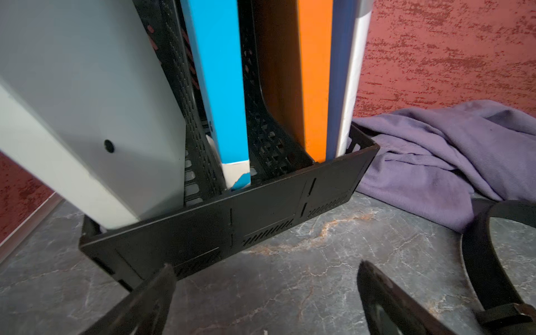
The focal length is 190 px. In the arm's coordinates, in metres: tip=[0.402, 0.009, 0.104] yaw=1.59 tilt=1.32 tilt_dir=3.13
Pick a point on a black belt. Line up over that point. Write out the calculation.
Black belt: at (484, 268)
Spot straight below the gripper: (255, 319)
Offset right in the image ~ 0.230 m
Offset up in the image ~ 0.039 m
Image right, in the arm's axes = (cos(yaw), sin(yaw)) = (cos(1.59), sin(1.59)) = (-0.019, 1.000)
Image up, in the arm's axes = (-sin(yaw), cos(yaw)) = (-1.000, -0.019)
Move = offset right * image right + offset up * image up = 0.230 * (-0.019, 1.000) + 0.039 * (-1.000, -0.019) = (-0.043, 0.229) m
Goal = tip + move = (0.402, 0.009) + (-0.043, 0.229) = (0.359, 0.238) m
Distance to move = sqrt((-0.043)**2 + 0.229**2) = 0.233 m
Already lined up (within 0.02 m)? 0.233 >= 0.02, so no
